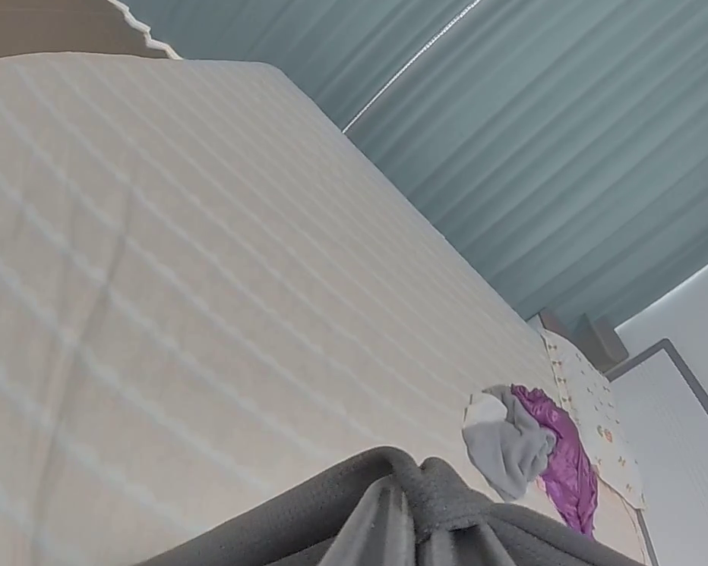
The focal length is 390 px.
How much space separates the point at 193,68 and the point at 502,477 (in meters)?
1.14

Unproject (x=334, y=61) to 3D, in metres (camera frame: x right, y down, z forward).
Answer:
(-0.105, -0.951, 1.570)

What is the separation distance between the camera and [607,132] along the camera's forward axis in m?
1.42

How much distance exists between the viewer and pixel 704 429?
1.05 meters

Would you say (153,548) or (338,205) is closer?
(153,548)

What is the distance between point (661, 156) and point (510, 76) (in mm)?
786

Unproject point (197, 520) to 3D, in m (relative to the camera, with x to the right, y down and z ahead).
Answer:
(-0.152, 0.218, 0.327)

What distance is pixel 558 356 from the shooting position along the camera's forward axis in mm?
1440

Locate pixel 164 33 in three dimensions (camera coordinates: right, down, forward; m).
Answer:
(-0.959, -1.196, 1.665)

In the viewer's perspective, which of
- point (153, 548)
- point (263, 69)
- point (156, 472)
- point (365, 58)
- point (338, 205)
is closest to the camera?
point (153, 548)

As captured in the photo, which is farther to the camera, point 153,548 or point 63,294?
point 63,294

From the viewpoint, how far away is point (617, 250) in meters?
1.65

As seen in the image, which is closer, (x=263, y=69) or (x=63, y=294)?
(x=63, y=294)

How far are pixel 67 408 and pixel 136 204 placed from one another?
29.9 cm

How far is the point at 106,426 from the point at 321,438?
259 mm

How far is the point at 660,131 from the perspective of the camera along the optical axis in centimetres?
134.1

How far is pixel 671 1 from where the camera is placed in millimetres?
1078

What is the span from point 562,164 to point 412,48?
81.6cm

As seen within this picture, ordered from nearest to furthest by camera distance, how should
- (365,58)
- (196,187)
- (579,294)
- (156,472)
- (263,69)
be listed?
1. (156,472)
2. (196,187)
3. (263,69)
4. (365,58)
5. (579,294)

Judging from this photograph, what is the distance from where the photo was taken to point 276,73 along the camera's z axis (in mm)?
1329

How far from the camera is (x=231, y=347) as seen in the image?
1.596 ft

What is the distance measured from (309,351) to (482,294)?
959 mm

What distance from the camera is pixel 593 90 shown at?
1354 millimetres
